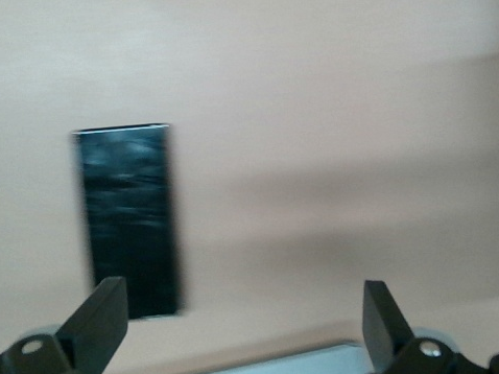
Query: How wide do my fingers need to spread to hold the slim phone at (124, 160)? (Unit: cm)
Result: 7cm
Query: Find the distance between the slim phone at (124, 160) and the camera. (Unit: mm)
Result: 326mm
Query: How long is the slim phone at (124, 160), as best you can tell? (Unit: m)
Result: 0.16m
